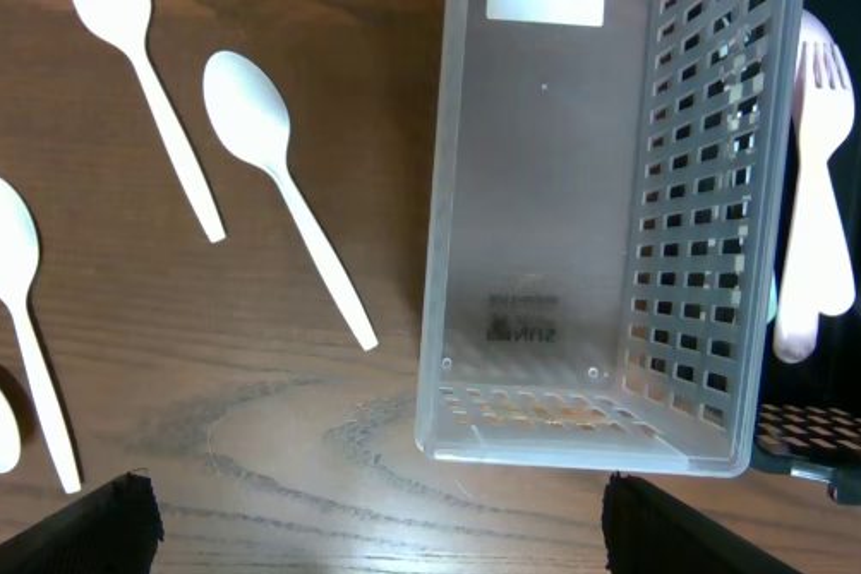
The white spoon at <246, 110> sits 23.7 centimeters from the gripper's fingertips.
